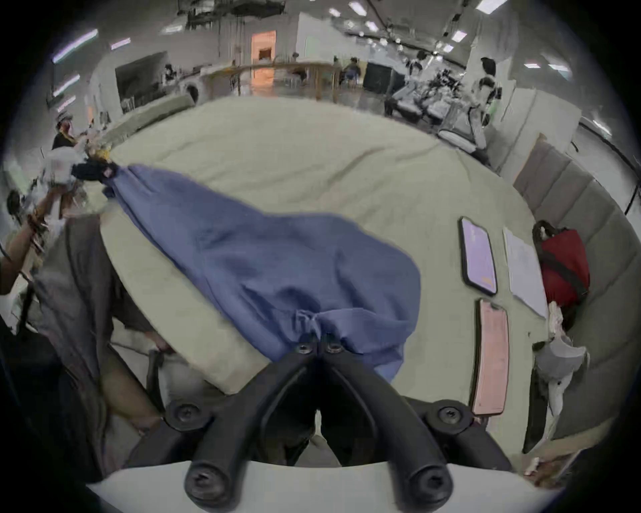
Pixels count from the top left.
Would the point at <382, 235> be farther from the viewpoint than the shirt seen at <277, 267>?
Yes.
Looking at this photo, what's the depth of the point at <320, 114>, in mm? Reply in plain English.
Seen from the camera, the point at <320, 114> lies at a depth of 632 mm.
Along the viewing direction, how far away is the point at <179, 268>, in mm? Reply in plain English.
The point at <179, 268> lies at roughly 189 mm from the camera.
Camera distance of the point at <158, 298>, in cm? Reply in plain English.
From where the picture was taken, the point at <158, 298> is about 16.6 cm away.
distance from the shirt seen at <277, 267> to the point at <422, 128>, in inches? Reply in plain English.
The segment joining the shirt seen at <277, 267> and the point at <422, 128> has a length of 151.4 in.
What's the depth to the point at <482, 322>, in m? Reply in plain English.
In this image, the depth of the point at <482, 322> is roughly 0.182 m.
